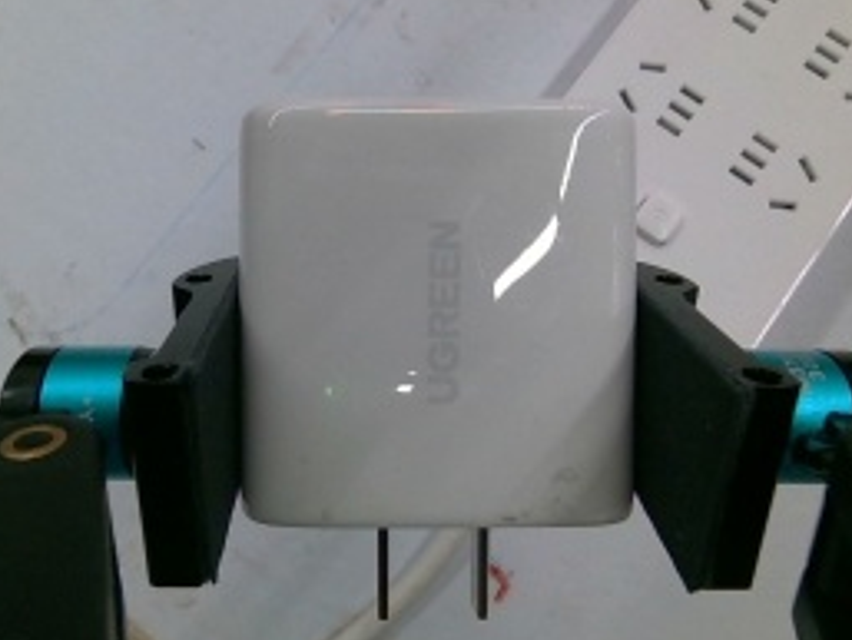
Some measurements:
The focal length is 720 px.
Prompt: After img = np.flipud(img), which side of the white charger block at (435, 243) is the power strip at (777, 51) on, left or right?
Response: Right

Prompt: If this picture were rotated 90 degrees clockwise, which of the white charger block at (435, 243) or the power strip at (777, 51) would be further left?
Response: The white charger block

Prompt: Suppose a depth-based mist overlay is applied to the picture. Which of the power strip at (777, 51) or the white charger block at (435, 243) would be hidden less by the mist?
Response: The white charger block

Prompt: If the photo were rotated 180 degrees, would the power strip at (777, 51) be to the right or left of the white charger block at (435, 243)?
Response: Left

